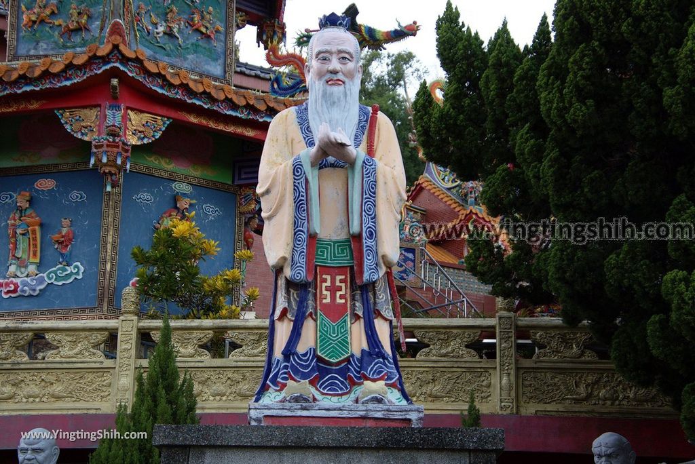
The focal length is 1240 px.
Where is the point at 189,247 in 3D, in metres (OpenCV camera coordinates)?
(-1.71, 0.17, 13.42)

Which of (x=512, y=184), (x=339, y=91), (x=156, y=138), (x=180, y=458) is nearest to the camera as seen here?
(x=180, y=458)

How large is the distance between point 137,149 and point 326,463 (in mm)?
8606

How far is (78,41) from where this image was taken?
1588 centimetres

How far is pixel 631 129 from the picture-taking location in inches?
407

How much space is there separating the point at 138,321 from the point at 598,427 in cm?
456

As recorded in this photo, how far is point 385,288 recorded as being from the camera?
29.2ft

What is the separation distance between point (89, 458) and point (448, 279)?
32.3ft

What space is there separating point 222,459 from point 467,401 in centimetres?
440

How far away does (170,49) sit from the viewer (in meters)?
16.4

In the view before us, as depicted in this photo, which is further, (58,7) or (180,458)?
(58,7)

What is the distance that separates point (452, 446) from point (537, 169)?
3901 millimetres

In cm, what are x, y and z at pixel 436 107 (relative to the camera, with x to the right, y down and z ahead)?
(89, -124, 1231)

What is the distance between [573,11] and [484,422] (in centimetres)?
381

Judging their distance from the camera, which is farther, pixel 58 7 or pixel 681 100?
pixel 58 7

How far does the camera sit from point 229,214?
52.7 ft

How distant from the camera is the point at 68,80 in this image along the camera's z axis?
1438 cm

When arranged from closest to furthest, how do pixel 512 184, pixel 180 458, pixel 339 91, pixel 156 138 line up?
pixel 180 458, pixel 339 91, pixel 512 184, pixel 156 138

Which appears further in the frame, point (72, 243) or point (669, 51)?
point (72, 243)

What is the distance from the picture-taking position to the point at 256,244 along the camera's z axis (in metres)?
18.4

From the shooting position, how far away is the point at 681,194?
1001 cm

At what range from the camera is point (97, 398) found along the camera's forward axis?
1203 centimetres

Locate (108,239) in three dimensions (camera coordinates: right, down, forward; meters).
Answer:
(-2.87, 0.09, 14.90)
